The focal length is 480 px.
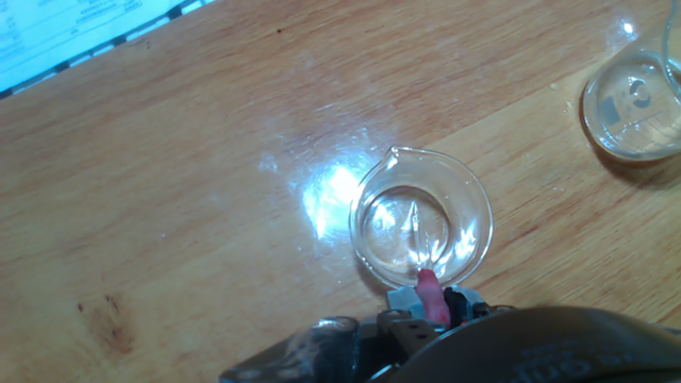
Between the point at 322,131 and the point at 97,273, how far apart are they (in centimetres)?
18.1

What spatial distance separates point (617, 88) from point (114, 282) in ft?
1.12

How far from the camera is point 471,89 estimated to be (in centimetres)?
34.1

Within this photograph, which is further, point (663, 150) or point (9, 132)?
point (9, 132)

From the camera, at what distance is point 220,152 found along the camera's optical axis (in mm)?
337

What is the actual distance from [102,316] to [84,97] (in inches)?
6.06

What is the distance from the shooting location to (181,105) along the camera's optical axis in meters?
0.34

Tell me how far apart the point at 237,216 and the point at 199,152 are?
0.174ft

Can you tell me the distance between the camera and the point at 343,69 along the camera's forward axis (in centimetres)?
34.5

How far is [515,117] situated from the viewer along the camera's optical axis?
33.8 centimetres

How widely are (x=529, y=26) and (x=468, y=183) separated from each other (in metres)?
0.12

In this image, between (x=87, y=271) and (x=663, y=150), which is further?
(x=87, y=271)

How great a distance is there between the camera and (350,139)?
1.107ft

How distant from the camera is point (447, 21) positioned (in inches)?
13.73

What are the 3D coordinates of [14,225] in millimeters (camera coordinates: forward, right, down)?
(332, -229, 21)

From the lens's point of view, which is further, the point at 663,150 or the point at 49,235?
the point at 49,235

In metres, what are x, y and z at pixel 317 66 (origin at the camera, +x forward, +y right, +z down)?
(0.345, -0.021, -0.092)

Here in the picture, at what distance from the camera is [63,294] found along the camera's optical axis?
0.33 metres

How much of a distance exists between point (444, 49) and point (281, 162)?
0.14 m

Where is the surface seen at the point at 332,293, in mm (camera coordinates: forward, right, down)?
(323, -10, 66)

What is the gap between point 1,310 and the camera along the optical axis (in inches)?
12.75
